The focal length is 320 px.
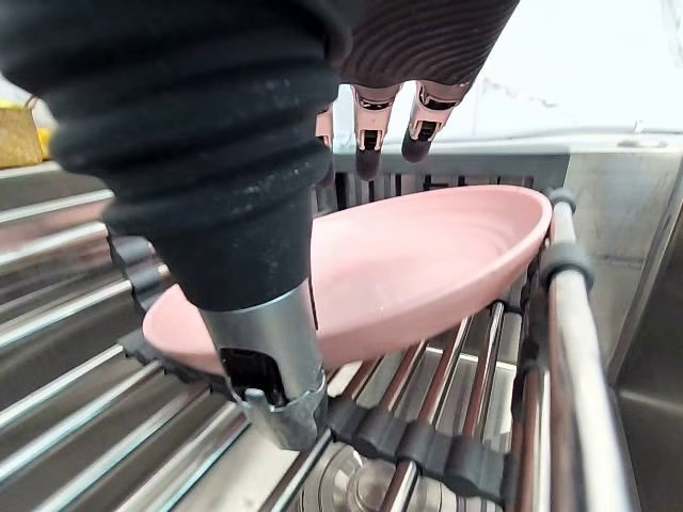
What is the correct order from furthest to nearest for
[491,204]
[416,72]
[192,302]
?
1. [491,204]
2. [416,72]
3. [192,302]

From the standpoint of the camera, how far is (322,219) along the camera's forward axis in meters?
0.279

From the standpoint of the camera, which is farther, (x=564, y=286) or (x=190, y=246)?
(x=564, y=286)

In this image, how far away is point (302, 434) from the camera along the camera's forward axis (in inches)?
3.03

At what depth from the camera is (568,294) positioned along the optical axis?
0.085 meters

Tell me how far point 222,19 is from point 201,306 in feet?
0.145

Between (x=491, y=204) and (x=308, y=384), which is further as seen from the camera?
(x=491, y=204)

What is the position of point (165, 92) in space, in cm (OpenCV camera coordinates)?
(-2.0, -2.1, 3.9)

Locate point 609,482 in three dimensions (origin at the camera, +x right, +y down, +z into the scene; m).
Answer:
(0.042, 0.033, 0.049)

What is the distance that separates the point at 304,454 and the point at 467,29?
0.499 ft

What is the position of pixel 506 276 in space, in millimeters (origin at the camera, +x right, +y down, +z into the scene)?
(53, 3, 100)

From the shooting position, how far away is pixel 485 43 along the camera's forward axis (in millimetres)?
71

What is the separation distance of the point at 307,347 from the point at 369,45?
68 millimetres

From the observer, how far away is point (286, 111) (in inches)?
1.84

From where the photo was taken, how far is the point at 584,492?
0.050 meters

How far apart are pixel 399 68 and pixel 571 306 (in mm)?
73

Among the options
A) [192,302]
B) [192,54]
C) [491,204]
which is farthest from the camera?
[491,204]

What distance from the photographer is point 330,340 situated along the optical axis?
8.0 cm

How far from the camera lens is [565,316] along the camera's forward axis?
0.259 feet

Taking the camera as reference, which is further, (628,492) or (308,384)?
(308,384)

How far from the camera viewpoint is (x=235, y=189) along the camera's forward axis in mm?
46

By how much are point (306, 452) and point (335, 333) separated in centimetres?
8.5

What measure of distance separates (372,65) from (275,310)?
65 millimetres
